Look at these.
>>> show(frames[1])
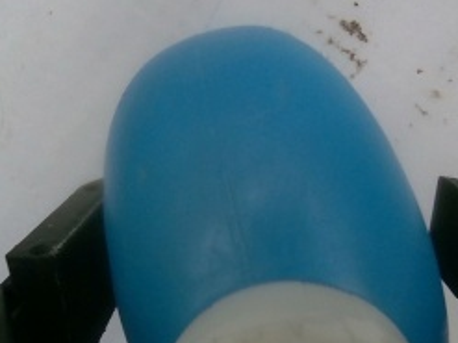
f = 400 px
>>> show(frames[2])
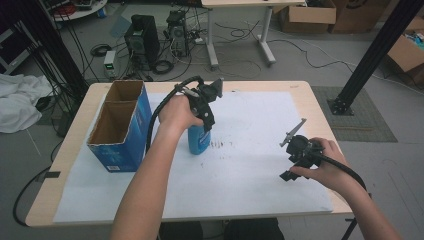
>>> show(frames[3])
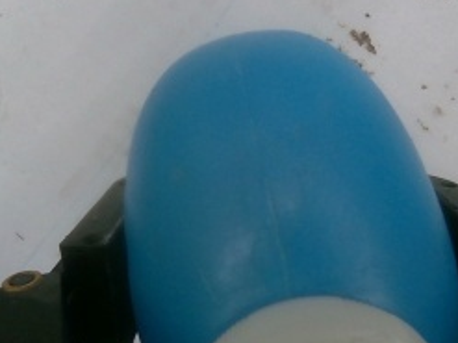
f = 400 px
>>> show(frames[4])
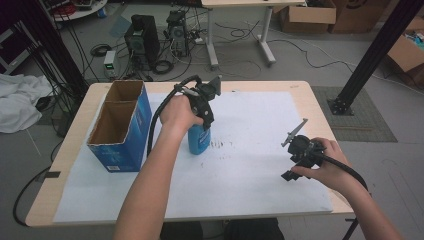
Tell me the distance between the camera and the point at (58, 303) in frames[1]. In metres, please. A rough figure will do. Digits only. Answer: 0.07
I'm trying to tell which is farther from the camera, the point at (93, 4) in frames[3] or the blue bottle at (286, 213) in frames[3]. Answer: point at (93, 4) in frames[3]
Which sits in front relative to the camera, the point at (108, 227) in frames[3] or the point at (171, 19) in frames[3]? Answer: point at (108, 227) in frames[3]
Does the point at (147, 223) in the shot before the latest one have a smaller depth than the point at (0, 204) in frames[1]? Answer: yes
